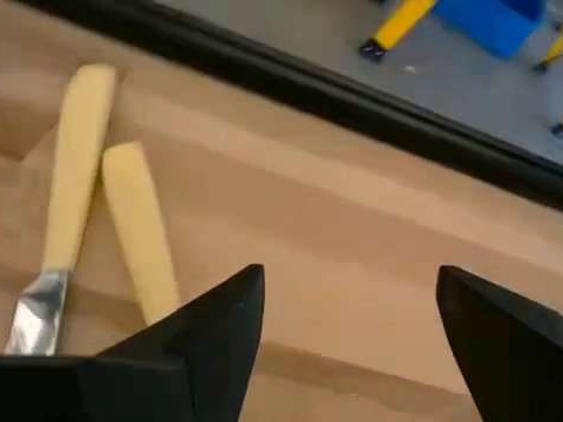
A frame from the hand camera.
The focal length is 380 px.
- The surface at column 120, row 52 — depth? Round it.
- around 22 cm
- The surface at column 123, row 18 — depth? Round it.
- around 22 cm
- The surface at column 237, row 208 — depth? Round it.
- around 19 cm
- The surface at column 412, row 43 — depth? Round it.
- around 172 cm
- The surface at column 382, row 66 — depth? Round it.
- around 155 cm
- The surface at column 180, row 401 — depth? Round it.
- around 7 cm
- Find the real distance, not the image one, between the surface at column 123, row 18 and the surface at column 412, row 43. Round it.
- around 178 cm
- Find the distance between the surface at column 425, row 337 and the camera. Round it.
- around 18 cm
